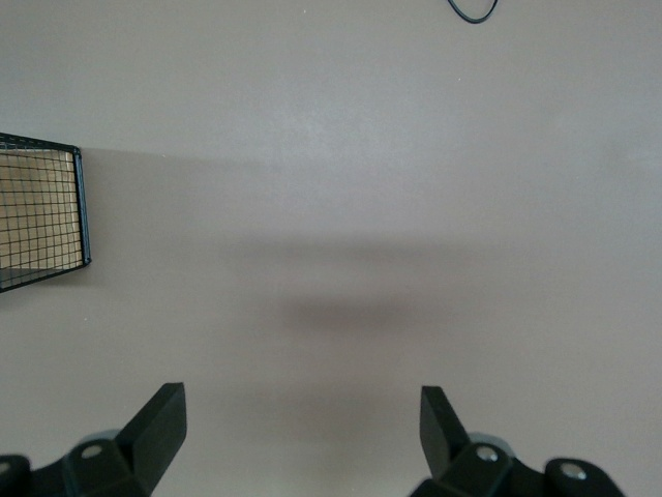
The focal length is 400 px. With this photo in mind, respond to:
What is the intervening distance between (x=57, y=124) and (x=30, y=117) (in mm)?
35

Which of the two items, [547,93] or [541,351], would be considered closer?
[547,93]

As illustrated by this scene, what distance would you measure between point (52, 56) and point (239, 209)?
0.299 meters

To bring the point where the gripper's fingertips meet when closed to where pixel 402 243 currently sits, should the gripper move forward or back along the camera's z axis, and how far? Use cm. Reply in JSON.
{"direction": "forward", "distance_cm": 36.6}

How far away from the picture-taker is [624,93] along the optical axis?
49.7 cm

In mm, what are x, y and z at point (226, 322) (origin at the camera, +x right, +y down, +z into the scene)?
(-148, 99, 550)

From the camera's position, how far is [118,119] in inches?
20.02

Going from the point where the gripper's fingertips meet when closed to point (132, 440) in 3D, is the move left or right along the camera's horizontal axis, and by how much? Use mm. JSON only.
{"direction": "left", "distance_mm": 46}

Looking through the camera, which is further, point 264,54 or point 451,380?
point 451,380

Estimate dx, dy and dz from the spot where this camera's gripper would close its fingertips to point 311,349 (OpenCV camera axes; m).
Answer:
(-0.019, 0.078, 0.390)

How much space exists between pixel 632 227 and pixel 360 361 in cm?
40.4

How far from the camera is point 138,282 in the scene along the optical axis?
0.542 meters

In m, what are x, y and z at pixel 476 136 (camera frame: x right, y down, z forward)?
(0.182, -0.145, 0.508)

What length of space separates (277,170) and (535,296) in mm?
384

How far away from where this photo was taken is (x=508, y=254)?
0.531 meters

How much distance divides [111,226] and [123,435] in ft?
1.593

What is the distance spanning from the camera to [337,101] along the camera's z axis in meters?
0.503

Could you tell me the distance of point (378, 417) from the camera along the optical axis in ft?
1.867

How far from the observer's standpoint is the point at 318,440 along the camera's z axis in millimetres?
576

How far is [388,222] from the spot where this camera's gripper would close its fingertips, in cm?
38.4

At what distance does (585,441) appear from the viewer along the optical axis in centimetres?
57.2

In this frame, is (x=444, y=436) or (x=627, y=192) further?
(x=627, y=192)

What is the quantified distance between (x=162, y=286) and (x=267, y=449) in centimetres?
27.9

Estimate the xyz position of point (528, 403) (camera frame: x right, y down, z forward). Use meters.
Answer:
(0.276, 0.217, 0.564)

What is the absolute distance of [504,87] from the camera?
49.8 centimetres
